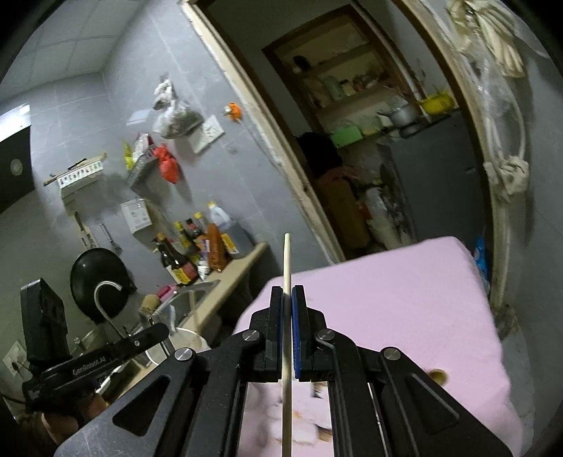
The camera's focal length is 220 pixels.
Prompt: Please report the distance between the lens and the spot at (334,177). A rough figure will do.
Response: 1607 mm

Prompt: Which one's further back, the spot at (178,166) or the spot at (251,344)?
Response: the spot at (178,166)

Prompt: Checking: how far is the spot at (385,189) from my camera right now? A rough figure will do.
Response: 1556 mm

